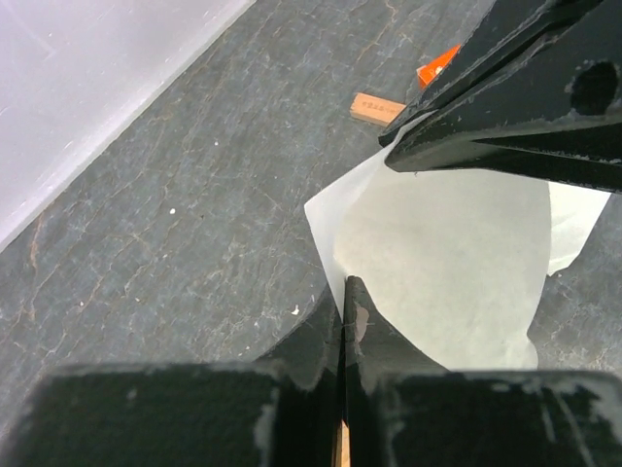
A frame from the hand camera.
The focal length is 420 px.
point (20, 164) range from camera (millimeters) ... 565
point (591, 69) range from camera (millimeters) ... 60
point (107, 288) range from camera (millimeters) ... 528
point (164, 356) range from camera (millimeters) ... 480
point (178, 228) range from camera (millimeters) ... 517
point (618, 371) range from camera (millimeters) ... 335
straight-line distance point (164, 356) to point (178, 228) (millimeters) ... 147
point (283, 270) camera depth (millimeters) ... 460
